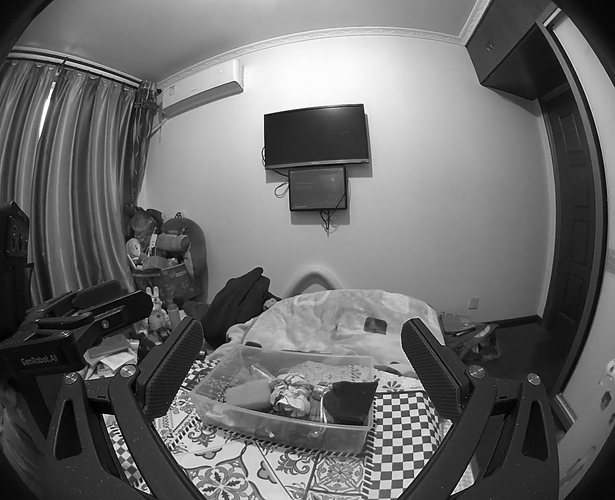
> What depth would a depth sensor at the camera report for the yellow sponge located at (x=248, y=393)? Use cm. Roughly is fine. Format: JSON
{"value_cm": 28}
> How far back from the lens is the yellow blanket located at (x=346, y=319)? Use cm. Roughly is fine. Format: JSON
{"value_cm": 85}
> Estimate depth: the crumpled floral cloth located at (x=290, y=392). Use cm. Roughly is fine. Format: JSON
{"value_cm": 27}
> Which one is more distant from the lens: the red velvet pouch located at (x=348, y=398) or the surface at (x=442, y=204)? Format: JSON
{"value": "surface at (x=442, y=204)"}
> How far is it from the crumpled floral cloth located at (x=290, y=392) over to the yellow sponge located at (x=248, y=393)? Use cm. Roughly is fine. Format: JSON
{"value_cm": 6}
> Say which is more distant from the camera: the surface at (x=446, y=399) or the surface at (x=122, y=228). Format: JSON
{"value": "surface at (x=122, y=228)"}
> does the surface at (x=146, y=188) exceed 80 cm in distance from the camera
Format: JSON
{"value": true}
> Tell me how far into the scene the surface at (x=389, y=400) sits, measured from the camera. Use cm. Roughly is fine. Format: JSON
{"value_cm": 33}
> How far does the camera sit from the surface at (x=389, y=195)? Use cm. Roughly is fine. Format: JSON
{"value_cm": 152}
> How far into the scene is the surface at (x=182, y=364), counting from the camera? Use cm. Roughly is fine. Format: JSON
{"value_cm": 9}
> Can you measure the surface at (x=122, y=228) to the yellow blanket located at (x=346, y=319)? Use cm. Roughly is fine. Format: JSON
{"value_cm": 197}
